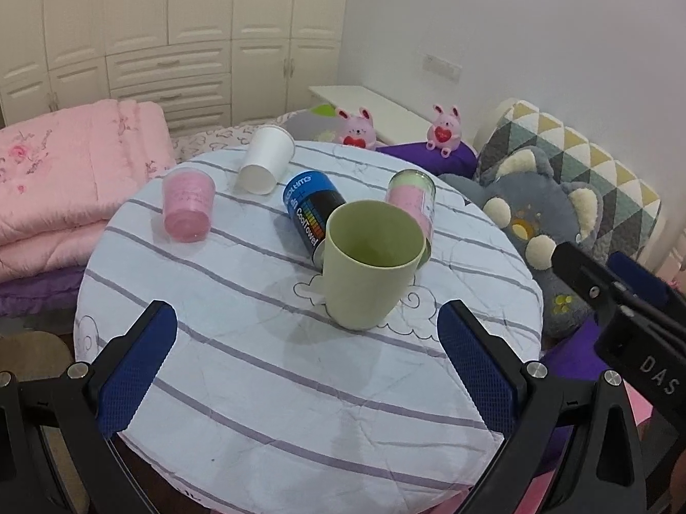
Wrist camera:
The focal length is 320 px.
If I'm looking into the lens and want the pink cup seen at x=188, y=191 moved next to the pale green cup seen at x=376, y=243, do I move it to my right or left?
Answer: left
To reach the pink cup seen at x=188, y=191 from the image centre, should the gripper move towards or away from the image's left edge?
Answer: towards
